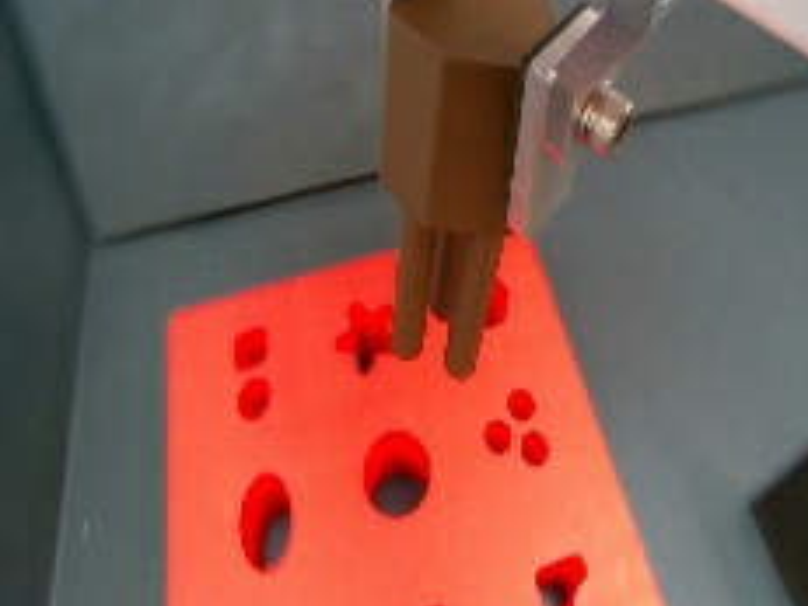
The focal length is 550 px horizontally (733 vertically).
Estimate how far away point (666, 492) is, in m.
0.334
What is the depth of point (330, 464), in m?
0.289
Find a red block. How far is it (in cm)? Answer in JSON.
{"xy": [515, 565], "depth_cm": 26.7}
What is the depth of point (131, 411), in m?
0.352
